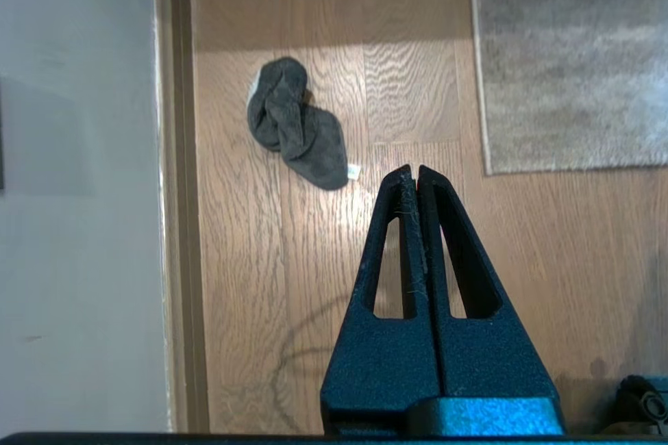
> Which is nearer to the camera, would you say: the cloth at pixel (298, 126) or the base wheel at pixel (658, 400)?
The base wheel.
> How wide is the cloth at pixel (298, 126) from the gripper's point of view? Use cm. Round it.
Just about 10 centimeters.
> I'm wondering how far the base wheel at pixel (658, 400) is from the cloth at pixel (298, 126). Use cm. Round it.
About 49 centimeters.
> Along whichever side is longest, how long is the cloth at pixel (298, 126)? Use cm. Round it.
Best guess, 18 centimeters.
